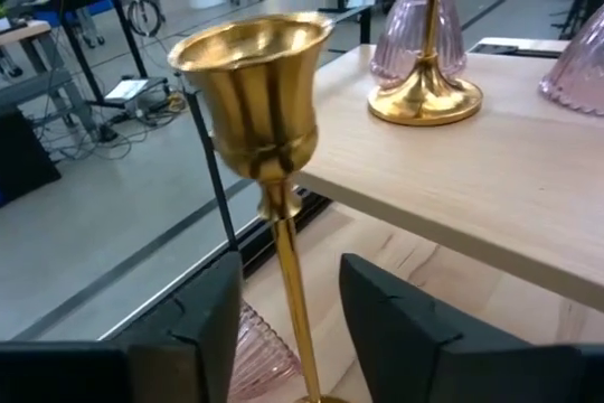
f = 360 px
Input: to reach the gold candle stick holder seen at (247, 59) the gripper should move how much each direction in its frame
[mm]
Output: left: 12 millimeters, up: 58 millimeters and back: 27 millimeters
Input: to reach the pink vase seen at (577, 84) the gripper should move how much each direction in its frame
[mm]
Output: right: 165 millimeters, up: 50 millimeters and forward: 113 millimeters
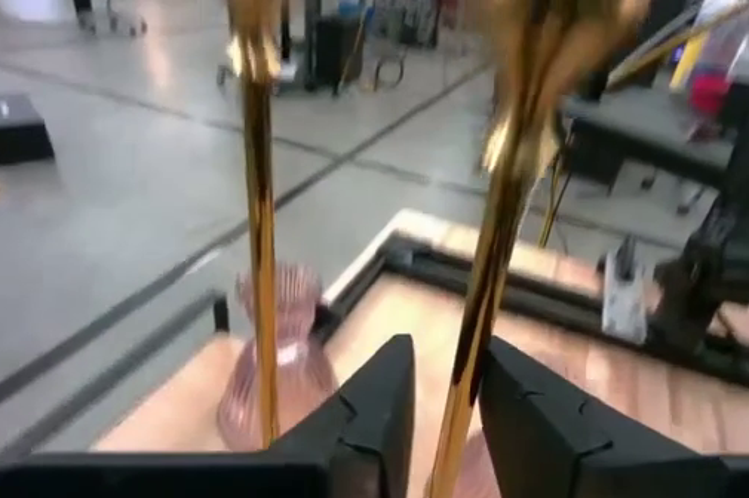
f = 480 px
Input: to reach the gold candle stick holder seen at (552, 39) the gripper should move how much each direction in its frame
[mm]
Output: right: 12 millimeters, up: 63 millimeters and back: 19 millimeters
